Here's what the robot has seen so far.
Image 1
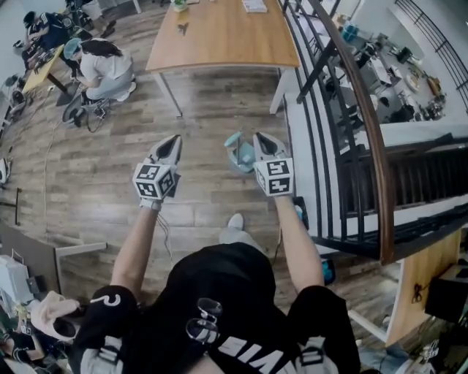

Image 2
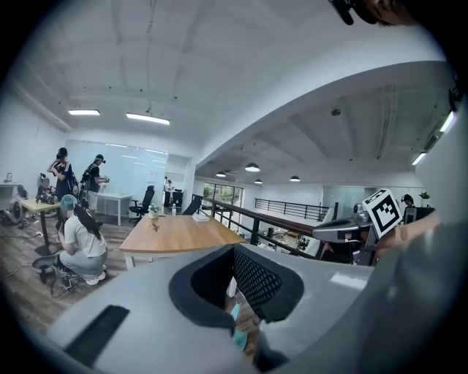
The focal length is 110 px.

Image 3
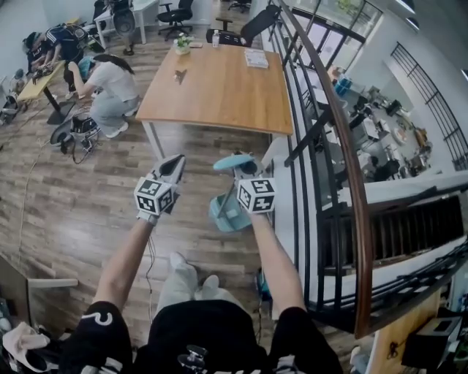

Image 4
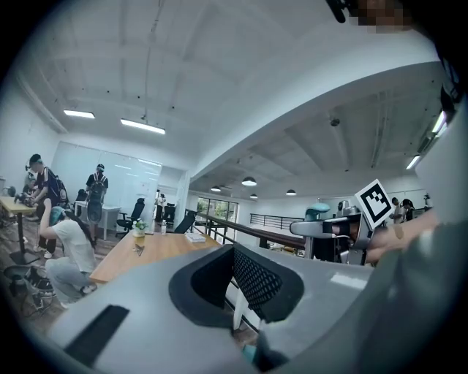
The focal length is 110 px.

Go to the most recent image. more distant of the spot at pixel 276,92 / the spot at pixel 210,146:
The spot at pixel 210,146
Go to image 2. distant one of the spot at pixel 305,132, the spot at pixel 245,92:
The spot at pixel 305,132
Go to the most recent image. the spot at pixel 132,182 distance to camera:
2.77 metres
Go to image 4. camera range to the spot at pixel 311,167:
4.82 metres
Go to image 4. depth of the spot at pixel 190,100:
2.39 metres
